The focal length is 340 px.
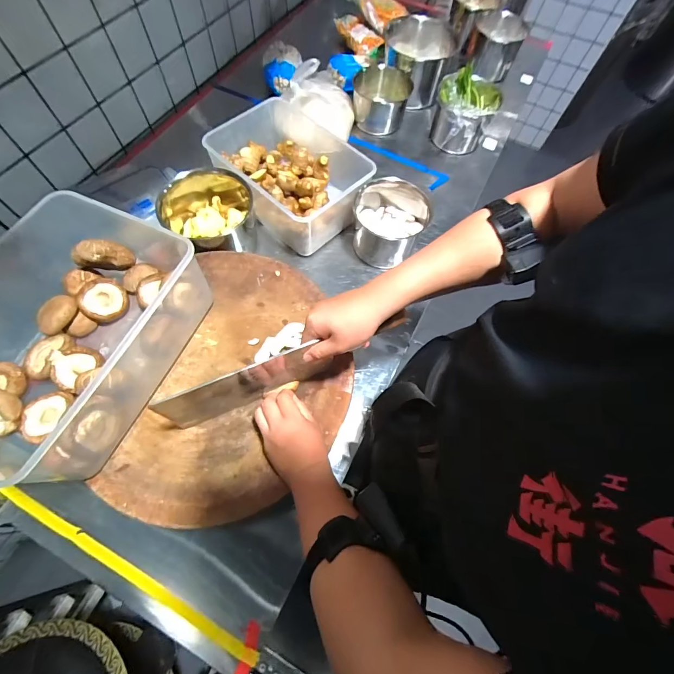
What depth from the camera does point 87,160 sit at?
2.556ft

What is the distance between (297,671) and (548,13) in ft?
9.057

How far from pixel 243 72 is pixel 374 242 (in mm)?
699

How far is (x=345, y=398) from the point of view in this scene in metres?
0.535

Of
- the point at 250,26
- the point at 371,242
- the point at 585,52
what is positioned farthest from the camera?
the point at 585,52

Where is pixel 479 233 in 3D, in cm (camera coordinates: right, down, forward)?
(16.2, -11.7, 38.5)

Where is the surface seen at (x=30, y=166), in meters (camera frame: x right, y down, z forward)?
(-0.621, -0.344, 0.688)

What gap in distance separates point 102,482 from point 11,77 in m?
0.723

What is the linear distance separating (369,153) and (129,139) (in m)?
0.597

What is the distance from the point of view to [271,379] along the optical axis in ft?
1.631

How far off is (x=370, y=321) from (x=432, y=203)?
535 mm

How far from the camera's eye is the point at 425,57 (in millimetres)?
1047

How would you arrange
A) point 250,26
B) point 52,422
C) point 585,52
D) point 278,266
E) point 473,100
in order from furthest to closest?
point 585,52 > point 250,26 > point 473,100 > point 278,266 > point 52,422

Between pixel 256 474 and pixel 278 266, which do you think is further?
pixel 278 266

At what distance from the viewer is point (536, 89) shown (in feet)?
5.878

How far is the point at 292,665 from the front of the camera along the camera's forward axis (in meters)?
1.022

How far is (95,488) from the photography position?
0.467m

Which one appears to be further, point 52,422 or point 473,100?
point 473,100

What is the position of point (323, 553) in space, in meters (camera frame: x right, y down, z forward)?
(-0.013, 0.205, 0.322)

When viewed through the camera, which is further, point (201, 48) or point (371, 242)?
point (201, 48)

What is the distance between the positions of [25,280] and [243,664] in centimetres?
69.0

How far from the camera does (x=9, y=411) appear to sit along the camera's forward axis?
0.460 metres

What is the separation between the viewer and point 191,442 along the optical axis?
0.497m
